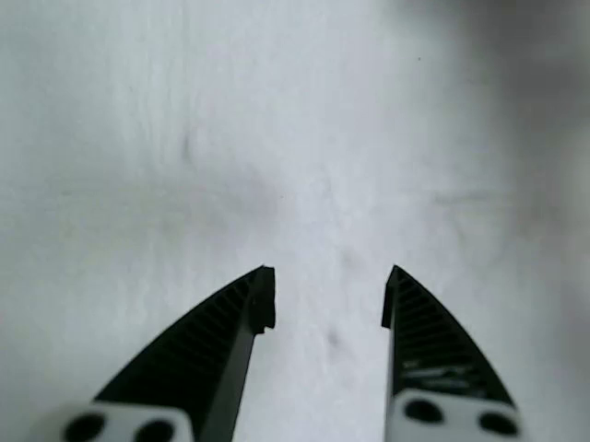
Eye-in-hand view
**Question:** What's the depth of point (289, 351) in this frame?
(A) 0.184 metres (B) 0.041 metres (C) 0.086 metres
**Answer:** (A)

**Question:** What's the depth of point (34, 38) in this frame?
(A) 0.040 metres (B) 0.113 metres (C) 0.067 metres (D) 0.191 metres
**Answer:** (D)

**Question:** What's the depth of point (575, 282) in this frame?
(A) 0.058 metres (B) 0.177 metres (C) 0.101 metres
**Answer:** (B)

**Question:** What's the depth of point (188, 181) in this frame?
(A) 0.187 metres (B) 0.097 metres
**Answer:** (A)

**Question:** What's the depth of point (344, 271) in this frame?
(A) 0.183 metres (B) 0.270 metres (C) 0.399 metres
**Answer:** (A)

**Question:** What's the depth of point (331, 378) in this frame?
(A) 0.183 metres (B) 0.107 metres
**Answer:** (A)

